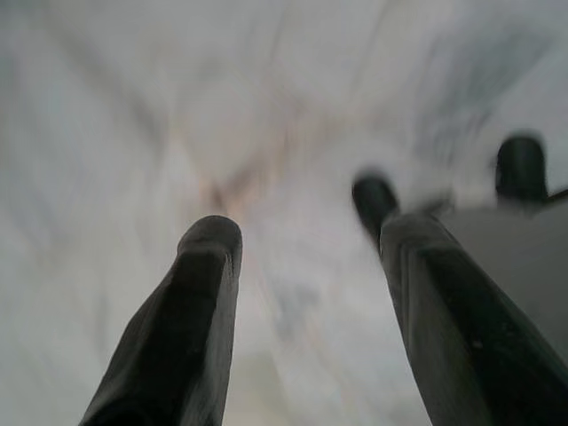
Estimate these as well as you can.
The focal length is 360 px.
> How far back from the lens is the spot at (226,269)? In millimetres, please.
About 79mm.
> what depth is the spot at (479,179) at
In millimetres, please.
About 576mm.
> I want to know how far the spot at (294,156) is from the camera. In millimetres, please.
About 608mm.
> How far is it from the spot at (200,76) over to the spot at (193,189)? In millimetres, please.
About 193mm.
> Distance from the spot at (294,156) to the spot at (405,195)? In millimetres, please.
About 195mm.
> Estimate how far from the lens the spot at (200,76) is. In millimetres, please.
About 611mm.
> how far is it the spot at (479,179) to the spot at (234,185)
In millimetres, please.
About 404mm.
